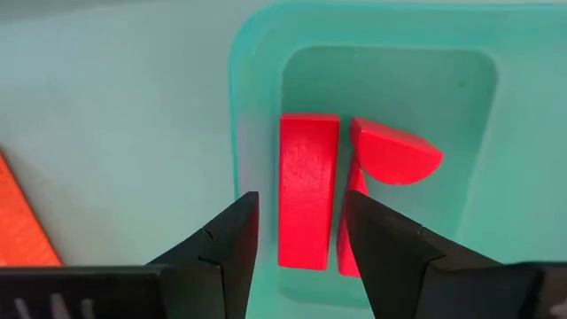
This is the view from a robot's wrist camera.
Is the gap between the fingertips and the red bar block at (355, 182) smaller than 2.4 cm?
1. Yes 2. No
2.
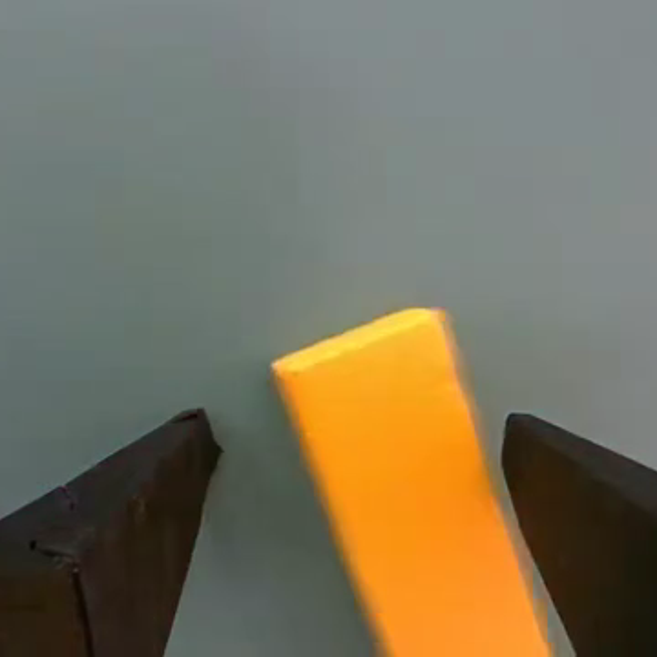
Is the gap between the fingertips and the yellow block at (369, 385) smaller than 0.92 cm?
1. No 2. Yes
1.
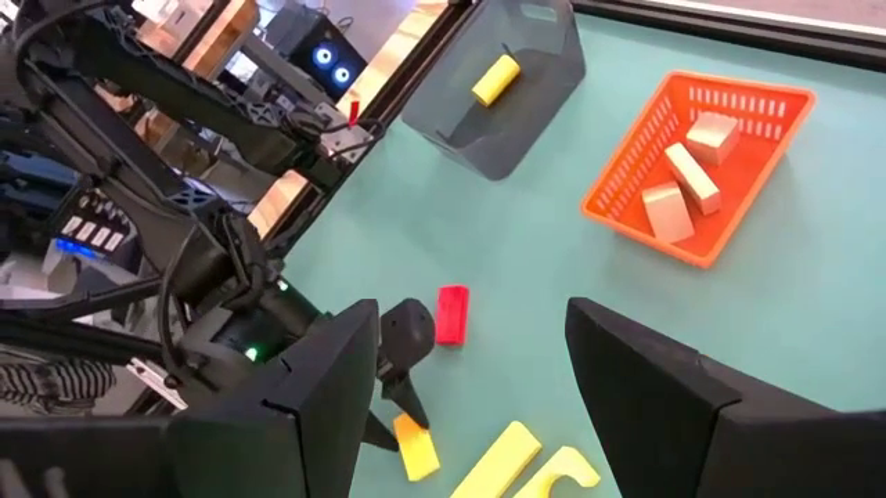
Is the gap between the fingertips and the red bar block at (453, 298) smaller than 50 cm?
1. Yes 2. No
1.
